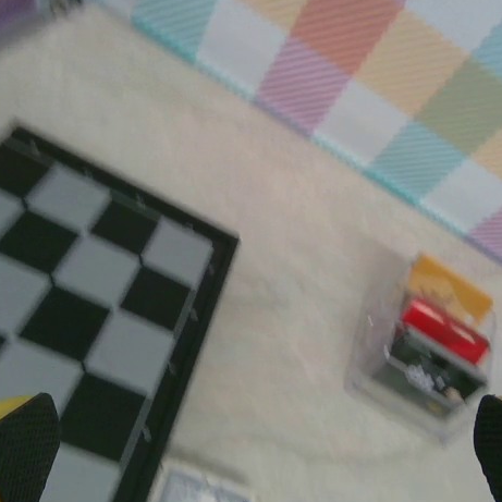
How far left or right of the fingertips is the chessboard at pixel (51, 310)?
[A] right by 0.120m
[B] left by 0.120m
B
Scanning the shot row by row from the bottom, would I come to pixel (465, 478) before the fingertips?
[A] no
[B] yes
B
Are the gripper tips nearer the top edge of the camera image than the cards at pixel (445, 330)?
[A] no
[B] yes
A
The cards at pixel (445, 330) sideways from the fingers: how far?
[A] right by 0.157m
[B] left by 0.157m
A
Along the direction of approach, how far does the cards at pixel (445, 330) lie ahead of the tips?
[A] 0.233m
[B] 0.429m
A
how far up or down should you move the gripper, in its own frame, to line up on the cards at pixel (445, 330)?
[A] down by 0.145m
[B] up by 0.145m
A
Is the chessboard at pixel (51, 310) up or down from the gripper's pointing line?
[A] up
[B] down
B
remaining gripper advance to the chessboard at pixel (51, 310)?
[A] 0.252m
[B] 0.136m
B
